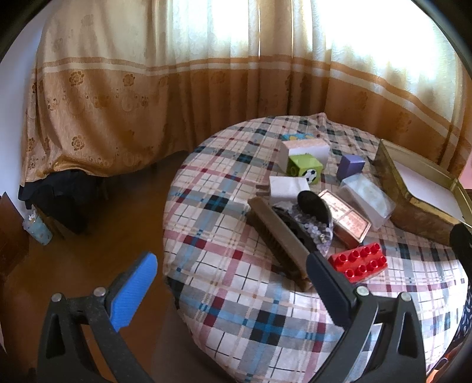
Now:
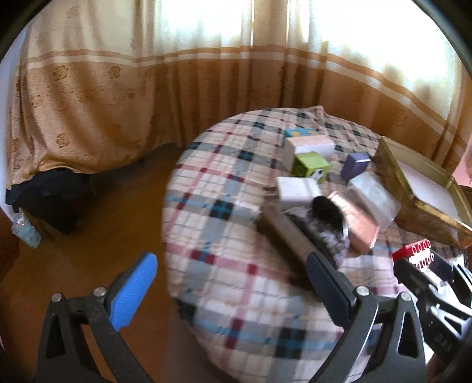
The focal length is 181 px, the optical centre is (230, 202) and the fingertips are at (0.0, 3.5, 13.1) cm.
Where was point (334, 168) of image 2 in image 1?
[330, 171]
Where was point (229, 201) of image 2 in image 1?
[224, 197]
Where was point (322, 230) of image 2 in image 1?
[306, 222]
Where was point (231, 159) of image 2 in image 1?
[230, 161]
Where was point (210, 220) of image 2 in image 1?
[205, 212]
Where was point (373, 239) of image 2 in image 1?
[362, 235]
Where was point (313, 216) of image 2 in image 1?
[298, 209]
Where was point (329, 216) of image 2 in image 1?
[314, 210]
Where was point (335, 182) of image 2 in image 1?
[329, 183]
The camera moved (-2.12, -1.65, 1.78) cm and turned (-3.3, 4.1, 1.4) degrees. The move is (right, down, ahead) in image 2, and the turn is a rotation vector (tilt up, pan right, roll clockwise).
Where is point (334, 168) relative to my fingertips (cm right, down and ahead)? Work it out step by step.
Same point in image 1: (330, 171)
Lens distortion: too large to triangulate
Depth ≈ 24.5 cm
Right of the camera ≈ 16.1 cm
Down from the camera ≈ -5.1 cm
Offset = (right, down, depth) - fingertips = (16.1, -5.1, 24.5) - (0.0, 3.5, 13.1) = (16.1, -8.6, 11.4) cm
If I closed now, would that point be between the fingertips? no
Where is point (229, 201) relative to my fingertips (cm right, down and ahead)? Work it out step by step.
Same point in image 1: (224, 197)
Lens distortion: small
With the camera's turn undone = (224, 197) rotated by (3.3, -4.1, -1.4) degrees = (211, 187)
Parallax in x = 211 - 229 = -18 px
Pixels from centre = 211 - 230 = -19 px
Depth = (focal length * move right - pixels from centre * move ahead) / parallax = (181 * (-2.12) - (-19) * 1.78) / (-18) = (-383.72 - (-33.82)) / (-18) = -349.9 / (-18) = 19.4 cm
Right of the camera = (x - centre x) * depth / focal length = (229 - 230) * 19.4 / 181 = -0.1 cm
Down from the camera = (y - centre y) * depth / focal length = (201 - 202) * 19.4 / 181 = -0.1 cm
Offset = (right, down, depth) - fingertips = (-0.1, -0.1, 19.4) - (0.0, 3.5, 13.1) = (-0.1, -3.6, 6.3) cm
If I closed now, would that point be between the fingertips? no
